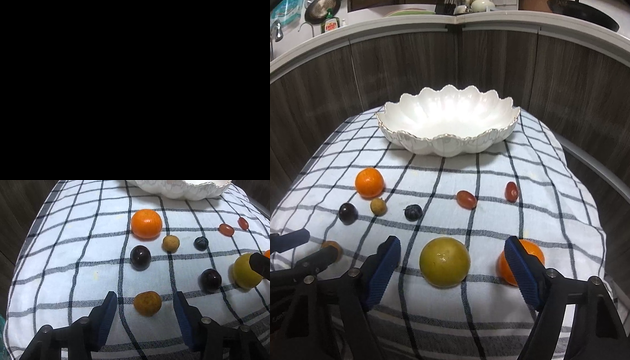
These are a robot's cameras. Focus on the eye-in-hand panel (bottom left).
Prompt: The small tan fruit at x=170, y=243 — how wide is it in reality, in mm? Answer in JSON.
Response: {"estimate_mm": 23}

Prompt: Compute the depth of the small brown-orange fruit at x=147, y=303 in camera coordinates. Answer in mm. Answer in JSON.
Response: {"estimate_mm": 128}

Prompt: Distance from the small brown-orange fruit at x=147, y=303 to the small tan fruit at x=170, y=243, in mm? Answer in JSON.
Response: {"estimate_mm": 85}

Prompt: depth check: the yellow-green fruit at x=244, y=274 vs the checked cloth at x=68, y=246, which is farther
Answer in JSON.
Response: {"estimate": "checked cloth"}

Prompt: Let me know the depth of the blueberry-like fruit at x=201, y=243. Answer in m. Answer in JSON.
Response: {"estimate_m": 0.184}

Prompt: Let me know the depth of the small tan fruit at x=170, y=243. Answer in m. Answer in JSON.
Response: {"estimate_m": 0.175}

